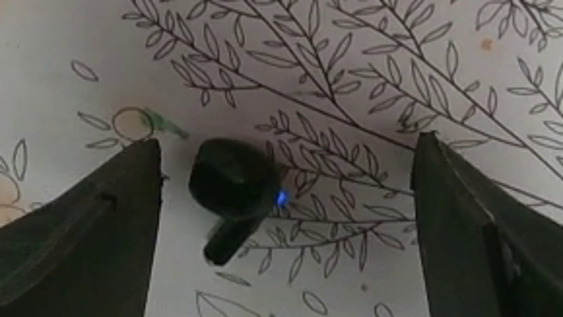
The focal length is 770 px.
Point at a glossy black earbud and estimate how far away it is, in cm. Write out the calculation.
Pixel: (235, 179)
Endpoints: (201, 205), (281, 188)
Span in pixels = √((281 - 201)² + (205 - 188)²) = 82 px
Physical span ≈ 1.7 cm
Distance = focal length × physical span / span in pixels = 770 × 1.7 / 82 = 16.0 cm
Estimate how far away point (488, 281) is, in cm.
9.2
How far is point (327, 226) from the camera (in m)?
0.162
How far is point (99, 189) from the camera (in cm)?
11.4
